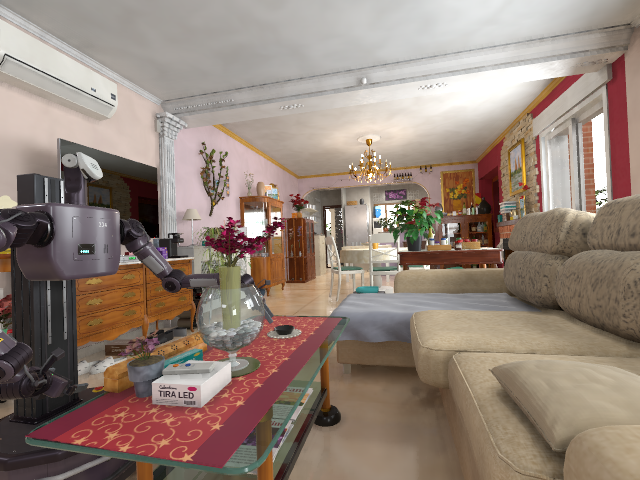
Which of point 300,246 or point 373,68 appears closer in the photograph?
point 373,68

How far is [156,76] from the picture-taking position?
3.130 meters

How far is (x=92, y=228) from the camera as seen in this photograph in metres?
1.193

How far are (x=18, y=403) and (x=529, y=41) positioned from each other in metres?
4.068

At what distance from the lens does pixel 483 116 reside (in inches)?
194.51

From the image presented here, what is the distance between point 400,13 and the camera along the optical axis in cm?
238.7

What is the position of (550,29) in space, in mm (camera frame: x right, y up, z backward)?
(1906, 1741, -2636)

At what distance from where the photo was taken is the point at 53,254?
107.8cm

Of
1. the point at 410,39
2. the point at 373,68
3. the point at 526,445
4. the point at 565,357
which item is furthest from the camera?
the point at 373,68

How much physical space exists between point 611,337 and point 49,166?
358.3cm

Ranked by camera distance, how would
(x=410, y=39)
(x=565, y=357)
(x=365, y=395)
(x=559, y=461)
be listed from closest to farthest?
1. (x=559, y=461)
2. (x=565, y=357)
3. (x=365, y=395)
4. (x=410, y=39)

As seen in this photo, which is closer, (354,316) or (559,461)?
(559,461)

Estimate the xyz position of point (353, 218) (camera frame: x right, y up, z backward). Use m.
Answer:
(1.010, 0.648, -9.610)

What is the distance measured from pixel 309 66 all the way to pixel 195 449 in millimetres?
3180

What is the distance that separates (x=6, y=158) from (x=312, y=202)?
8.262m

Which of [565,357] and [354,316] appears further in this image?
[354,316]

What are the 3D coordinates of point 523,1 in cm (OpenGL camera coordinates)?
(147.5, 172.9, -231.1)

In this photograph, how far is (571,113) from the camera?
3.558 m

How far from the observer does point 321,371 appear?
159.1 centimetres

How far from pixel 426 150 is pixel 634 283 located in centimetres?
601.6

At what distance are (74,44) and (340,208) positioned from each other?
8.974m

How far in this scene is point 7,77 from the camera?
2.153 meters

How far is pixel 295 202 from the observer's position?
740.5 cm
